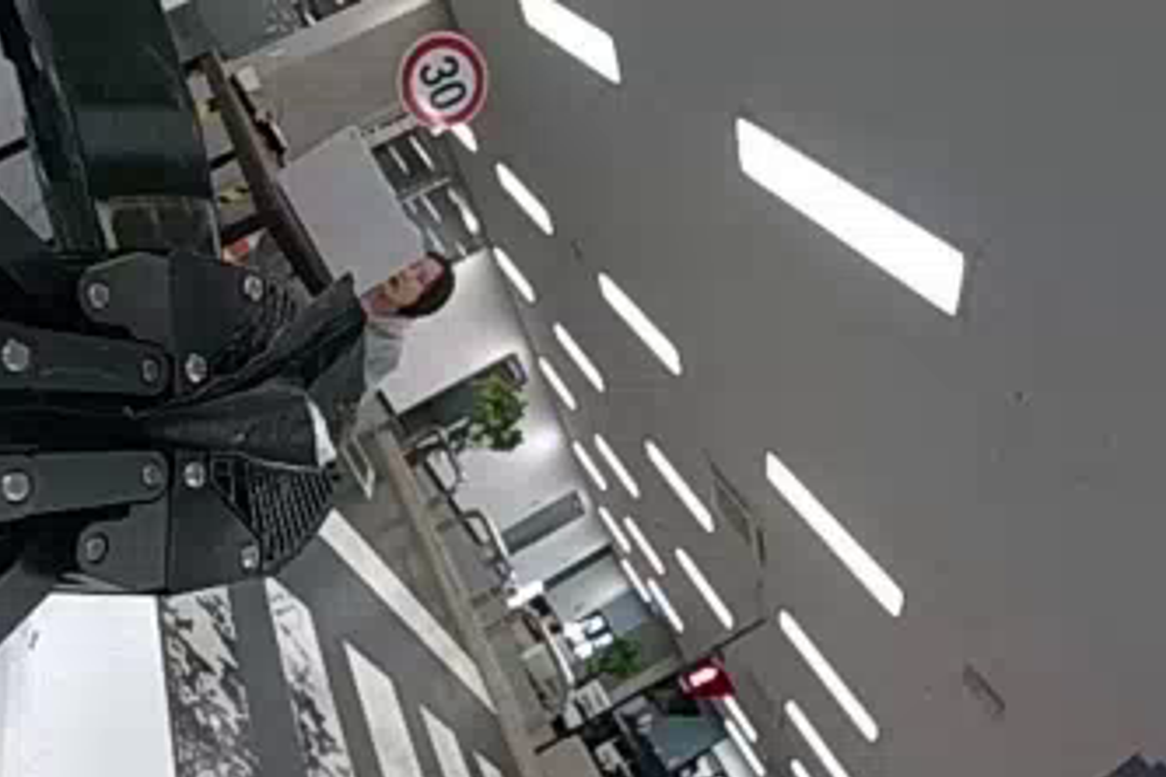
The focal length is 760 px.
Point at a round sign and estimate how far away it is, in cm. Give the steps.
Pixel: (442, 71)
Opposite edges: (400, 78), (488, 78)
Span in pixels = 488 - 400 = 88 px
Physical span: about 43.8 cm
Distance = focal length * physical span / span in pixels = 760 * 43.8 / 88 = 378.3 cm
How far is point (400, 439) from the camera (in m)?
8.294
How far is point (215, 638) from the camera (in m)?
2.500
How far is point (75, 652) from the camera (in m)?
0.541
